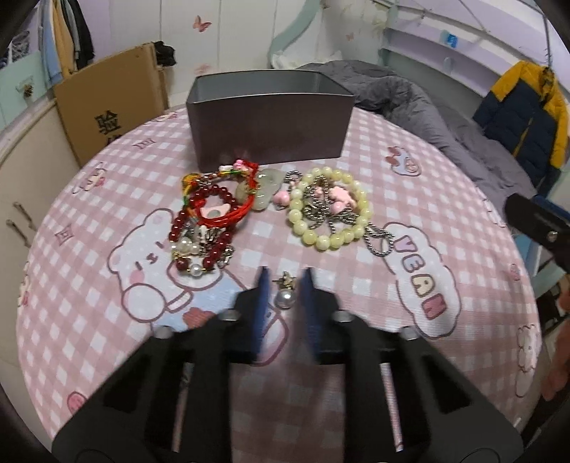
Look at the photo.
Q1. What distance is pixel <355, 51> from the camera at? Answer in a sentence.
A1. The estimated depth of pixel <355, 51> from the camera is 57.5 inches.

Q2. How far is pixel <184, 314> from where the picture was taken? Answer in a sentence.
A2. The camera is separated from pixel <184, 314> by 4.2 inches.

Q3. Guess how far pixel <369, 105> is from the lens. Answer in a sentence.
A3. The distance from the camera to pixel <369, 105> is 40.6 inches.

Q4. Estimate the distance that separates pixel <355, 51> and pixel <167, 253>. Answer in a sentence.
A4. The straight-line distance between pixel <355, 51> and pixel <167, 253> is 83.9 inches.

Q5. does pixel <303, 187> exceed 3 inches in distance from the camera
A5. yes

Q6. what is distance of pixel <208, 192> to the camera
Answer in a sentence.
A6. Pixel <208, 192> is at a depth of 6.5 inches.

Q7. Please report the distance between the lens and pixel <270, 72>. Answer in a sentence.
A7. From where the picture was taken, pixel <270, 72> is about 8.1 inches away.

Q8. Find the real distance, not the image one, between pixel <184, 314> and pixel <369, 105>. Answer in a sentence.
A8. Measured in 3D, the distance from pixel <184, 314> to pixel <369, 105> is 49.5 inches.

